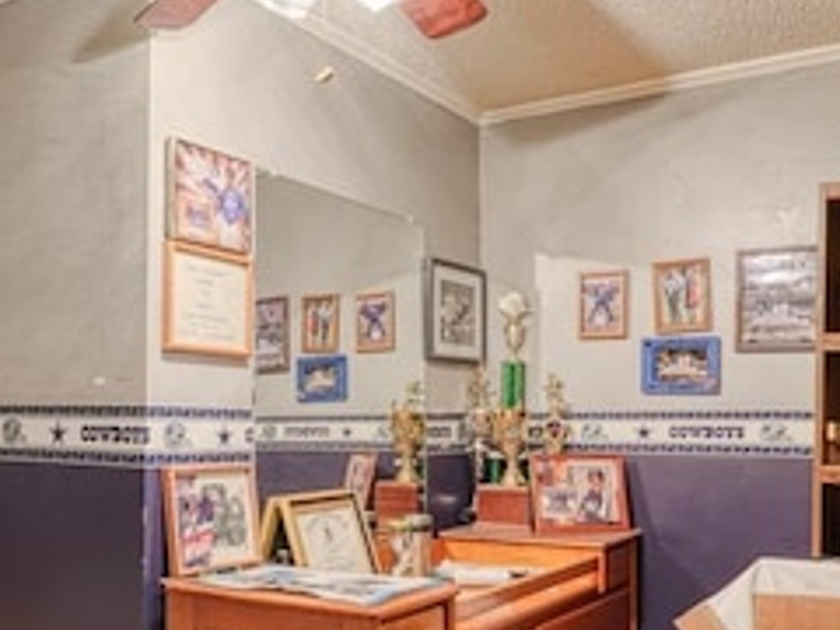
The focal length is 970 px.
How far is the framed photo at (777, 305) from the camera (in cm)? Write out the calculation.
Edge pixels: (777, 247), (777, 353)
Real span ~ 31.5 cm
Span in pixels = 353 - 247 = 106 px
Distance = focal length * real span / span in pixels = 970 * 31.5 / 106 = 288.3 cm
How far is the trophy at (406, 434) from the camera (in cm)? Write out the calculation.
Edge pixels: (408, 383), (408, 485)
Real span ~ 31.4 cm
Span in pixels = 485 - 383 = 102 px
Distance = focal length * real span / span in pixels = 970 * 31.4 / 102 = 298.6 cm
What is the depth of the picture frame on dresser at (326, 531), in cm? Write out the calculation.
Edge pixels: (263, 542), (372, 542)
Real span ~ 27.7 cm
Span in pixels = 372 - 263 = 109 px
Distance = focal length * real span / span in pixels = 970 * 27.7 / 109 = 246.5 cm
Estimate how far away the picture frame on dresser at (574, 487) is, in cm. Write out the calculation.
Edge pixels: (530, 492), (628, 492)
Real span ~ 32.2 cm
Span in pixels = 628 - 530 = 98 px
Distance = focal length * real span / span in pixels = 970 * 32.2 / 98 = 318.7 cm
